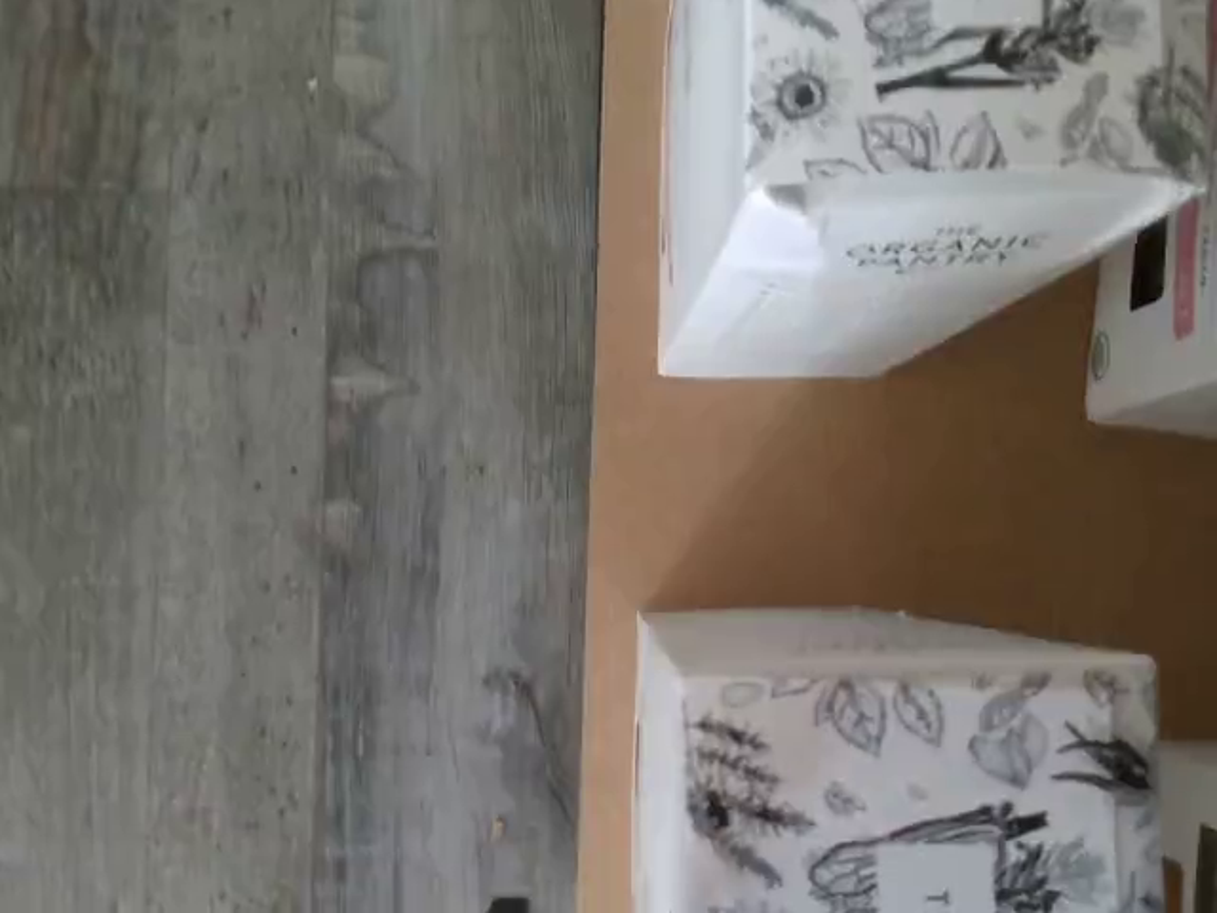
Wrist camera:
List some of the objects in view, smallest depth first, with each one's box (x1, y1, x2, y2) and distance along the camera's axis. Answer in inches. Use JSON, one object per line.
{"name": "white floral box", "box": [633, 611, 1162, 913], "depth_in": 5.8}
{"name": "white floral box", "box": [660, 0, 1209, 377], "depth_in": 6.1}
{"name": "brown cardboard sheet", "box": [580, 0, 1217, 913], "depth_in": 13.2}

